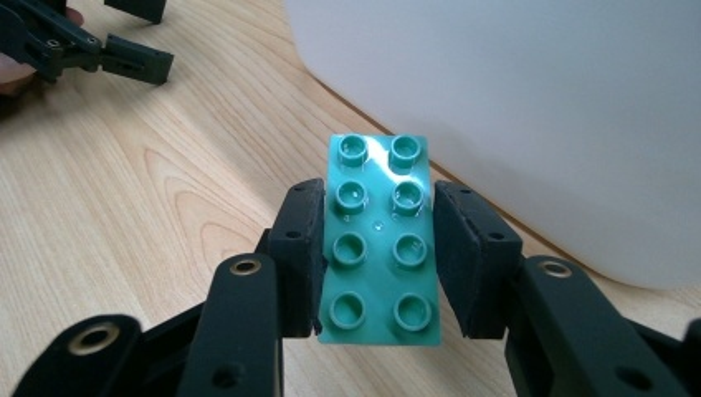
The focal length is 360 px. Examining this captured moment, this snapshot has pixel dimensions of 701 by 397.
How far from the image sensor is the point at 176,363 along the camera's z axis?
0.203 ft

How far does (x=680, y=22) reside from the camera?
0.073m

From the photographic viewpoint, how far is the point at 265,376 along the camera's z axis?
47 millimetres

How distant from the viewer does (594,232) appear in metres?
0.134

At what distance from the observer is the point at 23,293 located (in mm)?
186

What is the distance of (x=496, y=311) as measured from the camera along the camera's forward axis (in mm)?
78

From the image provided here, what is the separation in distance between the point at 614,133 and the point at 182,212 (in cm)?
19.7

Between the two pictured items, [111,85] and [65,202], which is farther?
[111,85]

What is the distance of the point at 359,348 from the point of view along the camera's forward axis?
0.155 meters

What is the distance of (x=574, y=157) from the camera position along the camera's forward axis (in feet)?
0.384

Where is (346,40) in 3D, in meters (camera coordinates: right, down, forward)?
(-0.002, -0.075, 0.171)

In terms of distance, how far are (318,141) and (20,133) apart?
0.704ft

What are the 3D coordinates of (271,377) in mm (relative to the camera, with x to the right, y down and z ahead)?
(-10, 24, 47)

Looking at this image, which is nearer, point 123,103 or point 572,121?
point 572,121

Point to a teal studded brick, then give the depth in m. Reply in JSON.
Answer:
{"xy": [379, 240], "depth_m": 0.103}

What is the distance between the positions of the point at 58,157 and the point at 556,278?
286 mm

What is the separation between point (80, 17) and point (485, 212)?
0.326 m

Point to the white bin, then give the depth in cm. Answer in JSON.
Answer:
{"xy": [513, 106], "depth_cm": 12.1}

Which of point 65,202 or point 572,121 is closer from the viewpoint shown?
point 572,121
